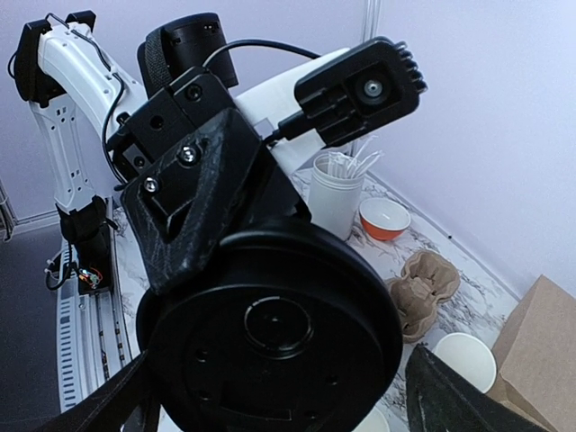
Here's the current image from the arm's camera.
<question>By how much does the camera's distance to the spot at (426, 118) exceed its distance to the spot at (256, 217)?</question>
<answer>About 23.3 inches</answer>
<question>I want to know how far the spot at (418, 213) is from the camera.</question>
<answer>About 30.5 inches</answer>
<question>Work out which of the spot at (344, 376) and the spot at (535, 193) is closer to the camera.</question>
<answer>The spot at (344, 376)</answer>
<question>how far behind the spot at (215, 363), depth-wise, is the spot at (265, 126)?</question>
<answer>About 2.8 inches</answer>
